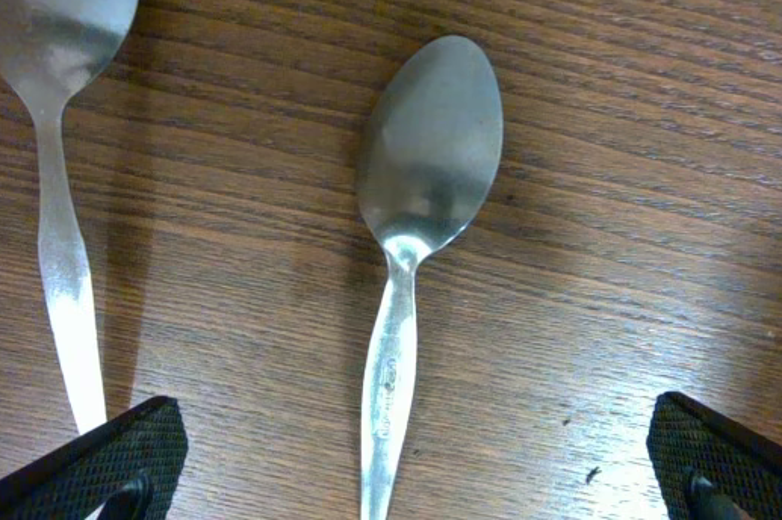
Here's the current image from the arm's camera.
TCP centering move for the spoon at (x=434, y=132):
Right 4 mm, up 49 mm.
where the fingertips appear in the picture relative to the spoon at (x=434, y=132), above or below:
Below.
